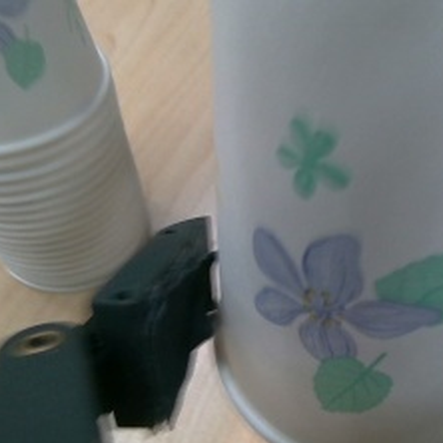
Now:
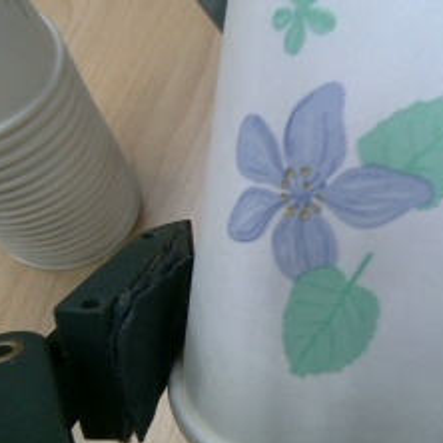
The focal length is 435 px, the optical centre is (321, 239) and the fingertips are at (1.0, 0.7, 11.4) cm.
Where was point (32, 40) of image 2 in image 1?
[84, 66]
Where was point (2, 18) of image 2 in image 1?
[63, 42]
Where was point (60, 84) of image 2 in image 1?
[100, 111]
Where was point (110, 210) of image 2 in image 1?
[118, 239]
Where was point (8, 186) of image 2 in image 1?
[25, 199]
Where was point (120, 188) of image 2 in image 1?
[132, 219]
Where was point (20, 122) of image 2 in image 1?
[54, 140]
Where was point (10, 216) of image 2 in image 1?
[18, 229]
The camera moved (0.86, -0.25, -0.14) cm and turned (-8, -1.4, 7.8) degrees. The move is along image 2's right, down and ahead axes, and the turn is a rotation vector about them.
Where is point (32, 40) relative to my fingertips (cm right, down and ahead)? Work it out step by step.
Same point in image 1: (84, 66)
Lens distortion: small
With the camera's turn undone = (84, 66) rotated by (8, 1.4, -7.8) degrees = (57, 30)
Parallax in x = 57 - 32 = 25 px
Pixels from centre = 57 - 321 = -264 px
Depth = (focal length · move right - pixels from centre · move ahead) / parallax = (435 · 0.86 - (-264) · (-0.14)) / 25 = (374.1 - 36.96) / 25 = 337.14 / 25 = 13.5 cm
Right of the camera ≈ -9.1 cm
Down from the camera ≈ -6.3 cm
From the fingertips = (right, down, depth) - fingertips = (-9.1, -6.3, 13.5) - (1.0, 0.7, 11.4) = (-10.1, -7.0, 2.1) cm
Would closing now pinch that exact spot? no
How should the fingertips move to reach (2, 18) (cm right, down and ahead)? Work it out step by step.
Same point in image 1: (63, 42)
Lens distortion: small
With the camera's turn undone = (63, 42) rotated by (8, 1.4, -7.8) degrees = (30, 7)
Parallax in x = 30 - 2 = 28 px
Pixels from centre = 30 - 321 = -291 px
Depth = (focal length · move right - pixels from centre · move ahead) / parallax = (435 · 0.86 - (-291) · (-0.14)) / 28 = (374.1 - 40.74) / 28 = 333.36 / 28 = 11.9 cm
Right of the camera = (x - centre x) · depth / focal length = (2 - 321) · 11.9 / 435 = -8.7 cm
Down from the camera = (y - centre y) · depth / focal length = (18 - 239) · 11.9 / 435 = -6.0 cm
From the fingertips = (right, down, depth) - fingertips = (-8.7, -6.0, 11.9) - (1.0, 0.7, 11.4) = (-9.7, -6.7, 0.5) cm
Would closing now pinch that exact spot? no
